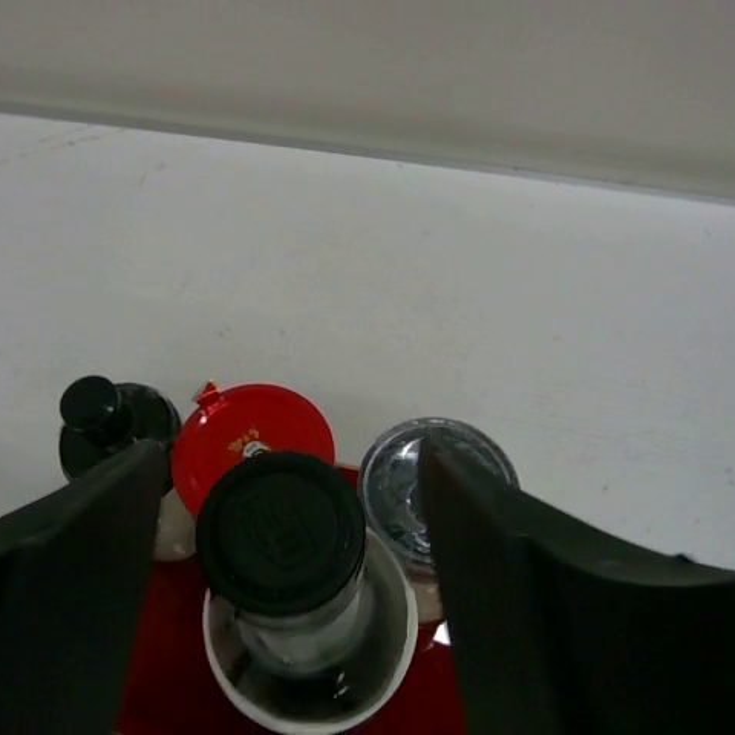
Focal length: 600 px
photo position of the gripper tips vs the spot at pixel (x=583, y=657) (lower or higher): higher
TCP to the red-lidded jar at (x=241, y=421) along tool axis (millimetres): 62
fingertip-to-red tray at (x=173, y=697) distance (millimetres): 237
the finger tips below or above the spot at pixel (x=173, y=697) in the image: above
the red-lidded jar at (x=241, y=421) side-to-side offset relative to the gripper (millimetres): 23 left
